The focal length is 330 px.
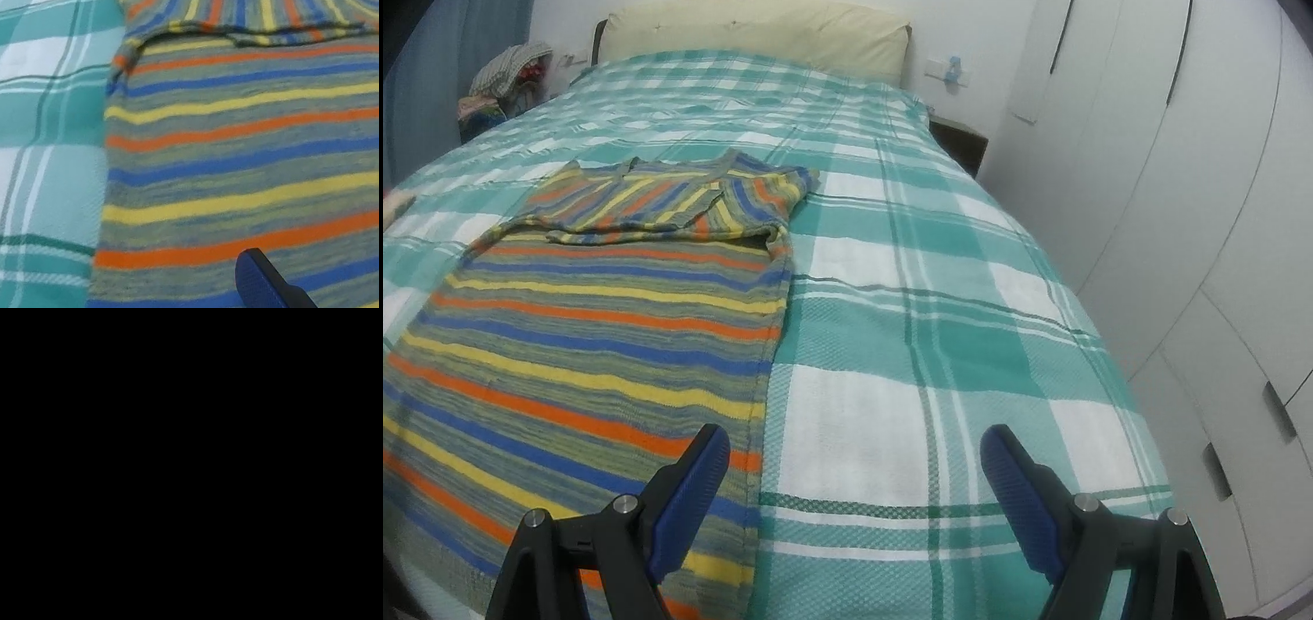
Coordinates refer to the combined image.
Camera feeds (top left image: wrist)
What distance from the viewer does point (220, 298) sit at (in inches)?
5.91

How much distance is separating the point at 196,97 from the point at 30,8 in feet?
0.977

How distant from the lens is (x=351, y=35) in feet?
0.930

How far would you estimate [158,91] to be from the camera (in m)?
0.247

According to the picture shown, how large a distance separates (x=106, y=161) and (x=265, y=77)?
0.139 meters

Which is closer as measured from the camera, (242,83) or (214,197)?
(214,197)

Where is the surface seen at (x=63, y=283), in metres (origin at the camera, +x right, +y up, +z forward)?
(-0.063, -0.068, 0.155)

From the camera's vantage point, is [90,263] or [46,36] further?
[46,36]

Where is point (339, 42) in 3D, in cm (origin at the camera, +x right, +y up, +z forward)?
(14.7, 10.0, 27.9)

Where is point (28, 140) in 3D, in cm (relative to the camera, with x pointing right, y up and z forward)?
(-12.0, 1.1, 22.8)

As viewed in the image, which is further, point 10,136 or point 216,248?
point 10,136

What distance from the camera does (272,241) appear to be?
6.63 inches

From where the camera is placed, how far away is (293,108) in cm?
23.0

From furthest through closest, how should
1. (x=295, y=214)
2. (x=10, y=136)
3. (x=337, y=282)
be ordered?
(x=10, y=136)
(x=295, y=214)
(x=337, y=282)

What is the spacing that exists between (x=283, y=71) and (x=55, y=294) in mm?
228

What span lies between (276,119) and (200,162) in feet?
0.211

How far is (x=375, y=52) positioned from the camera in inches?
10.57

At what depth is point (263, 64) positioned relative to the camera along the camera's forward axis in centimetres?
26.4

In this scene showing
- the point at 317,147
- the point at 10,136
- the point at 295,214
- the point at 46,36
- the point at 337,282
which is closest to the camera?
the point at 337,282

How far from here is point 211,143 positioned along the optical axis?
21.4 cm

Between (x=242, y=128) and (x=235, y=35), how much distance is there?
10.9cm

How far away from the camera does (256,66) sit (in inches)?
10.33

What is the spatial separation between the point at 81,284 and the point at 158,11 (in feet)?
0.880
